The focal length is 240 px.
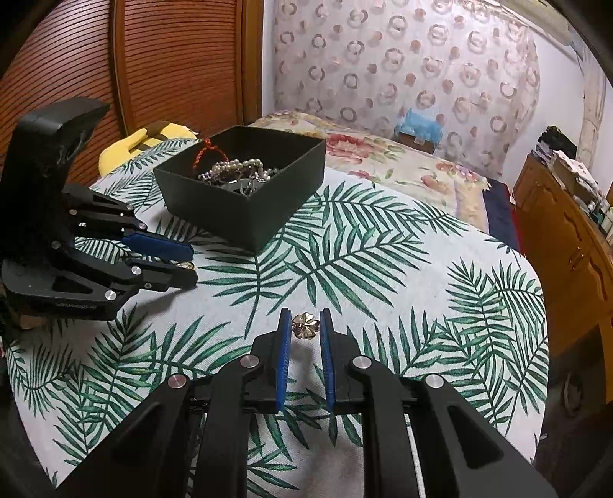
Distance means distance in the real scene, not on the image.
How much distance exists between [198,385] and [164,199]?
0.688 feet

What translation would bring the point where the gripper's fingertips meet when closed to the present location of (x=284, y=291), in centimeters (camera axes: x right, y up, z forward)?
(-1.6, 1.3, 4.0)

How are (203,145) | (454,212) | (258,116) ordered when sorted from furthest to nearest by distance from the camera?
(258,116)
(454,212)
(203,145)

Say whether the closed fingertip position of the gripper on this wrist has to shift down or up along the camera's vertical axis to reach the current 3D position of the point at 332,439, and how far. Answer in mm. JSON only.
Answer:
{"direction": "down", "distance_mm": 65}

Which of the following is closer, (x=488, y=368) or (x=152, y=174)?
(x=488, y=368)

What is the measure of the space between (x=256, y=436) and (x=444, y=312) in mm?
159

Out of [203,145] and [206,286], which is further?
[203,145]

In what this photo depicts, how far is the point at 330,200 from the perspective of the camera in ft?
0.81

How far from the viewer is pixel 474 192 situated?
34.90 inches

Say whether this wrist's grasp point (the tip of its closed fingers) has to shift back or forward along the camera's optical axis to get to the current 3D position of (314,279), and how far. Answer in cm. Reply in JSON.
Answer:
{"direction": "forward", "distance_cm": 4.8}

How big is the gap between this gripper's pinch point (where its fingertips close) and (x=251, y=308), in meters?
0.05

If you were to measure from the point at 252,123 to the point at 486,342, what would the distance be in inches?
57.73

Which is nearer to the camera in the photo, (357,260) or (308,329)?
(308,329)

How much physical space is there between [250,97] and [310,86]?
832 mm

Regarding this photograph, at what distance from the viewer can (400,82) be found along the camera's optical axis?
1.38 meters

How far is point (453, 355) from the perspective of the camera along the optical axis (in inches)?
5.30

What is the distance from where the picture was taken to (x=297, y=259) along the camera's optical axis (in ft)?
0.62

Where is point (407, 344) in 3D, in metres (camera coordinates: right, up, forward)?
(0.069, -0.059, 0.143)

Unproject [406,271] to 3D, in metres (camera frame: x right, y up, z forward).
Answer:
(0.084, -0.011, 0.184)

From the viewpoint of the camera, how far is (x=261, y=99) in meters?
1.90

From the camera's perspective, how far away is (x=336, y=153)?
989 millimetres

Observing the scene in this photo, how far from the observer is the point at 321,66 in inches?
60.46

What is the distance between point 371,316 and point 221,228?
0.14 metres

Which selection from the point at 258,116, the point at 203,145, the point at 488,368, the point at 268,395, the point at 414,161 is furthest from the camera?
the point at 258,116

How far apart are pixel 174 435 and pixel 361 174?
3.029 feet

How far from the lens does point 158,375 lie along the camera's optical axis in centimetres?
12.0

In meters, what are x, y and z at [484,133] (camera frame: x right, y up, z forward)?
(1.424, 0.998, 1.272)
